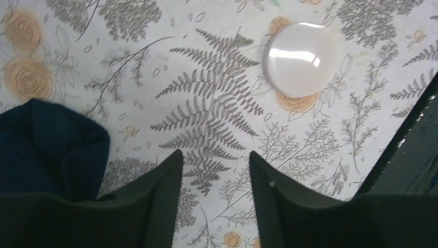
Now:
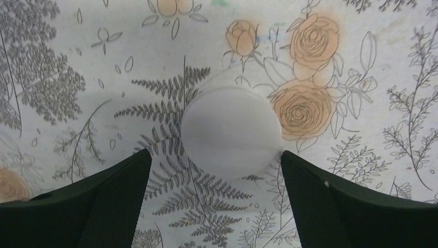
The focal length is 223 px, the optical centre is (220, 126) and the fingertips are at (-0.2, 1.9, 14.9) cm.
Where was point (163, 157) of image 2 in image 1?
[191, 96]
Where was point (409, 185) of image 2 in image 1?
[348, 166]
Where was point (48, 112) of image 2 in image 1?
[116, 29]
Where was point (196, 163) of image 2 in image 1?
[215, 107]
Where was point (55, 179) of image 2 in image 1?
[86, 88]
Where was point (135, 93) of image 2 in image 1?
[194, 38]
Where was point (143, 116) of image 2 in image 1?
[192, 58]
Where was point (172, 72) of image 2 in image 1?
[228, 34]
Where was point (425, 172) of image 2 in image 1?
[359, 159]
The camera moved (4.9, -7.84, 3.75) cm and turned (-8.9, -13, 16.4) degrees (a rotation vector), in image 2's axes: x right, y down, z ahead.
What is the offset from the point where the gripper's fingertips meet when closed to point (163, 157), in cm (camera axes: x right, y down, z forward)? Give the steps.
Match in image 1: (191, 96)
Lens distortion: small
Without the rotation = (191, 96) rotated by (8.9, 13, -16.4) degrees = (229, 63)
Parallax in y = 63 - 157 = -94 px
Pixels from centre = 63 - 126 = -63 px
Depth = (focal length * move down - pixels from centre * move ahead) / parallax = (223 * (-7.84) - (-63) * 3.75) / (-94) = (-1748.32 - (-236.25)) / (-94) = -1512.07 / (-94) = 16.1 cm
Right of the camera = (x - centre x) * depth / focal length = (163 - 220) * 16.1 / 223 = -4.1 cm
Down from the camera = (y - centre y) * depth / focal length = (157 - 126) * 16.1 / 223 = 2.2 cm
Offset = (right, down, depth) - fingertips = (-4.1, 2.2, 16.1) - (-0.2, 1.9, 14.9) = (-3.9, 0.3, 1.2) cm
Between the fingers? maybe
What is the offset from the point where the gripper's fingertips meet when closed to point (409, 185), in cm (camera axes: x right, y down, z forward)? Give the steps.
Match in image 1: (348, 166)
Lens distortion: small
Without the rotation = (348, 166) rotated by (8.9, 13, -16.4) degrees = (428, 83)
Parallax in y = 83 - 185 = -102 px
Pixels from centre = 83 - 126 = -43 px
Depth = (focal length * move down - pixels from centre * move ahead) / parallax = (223 * (-7.84) - (-43) * 3.75) / (-102) = (-1748.32 - (-161.25)) / (-102) = -1587.07 / (-102) = 15.6 cm
Right of the camera ~ 13.5 cm
Down from the camera ~ 4.2 cm
Offset = (right, down, depth) - fingertips = (13.5, 4.2, 15.6) - (-0.2, 1.9, 14.9) = (13.7, 2.3, 0.7) cm
Between the fingers? no
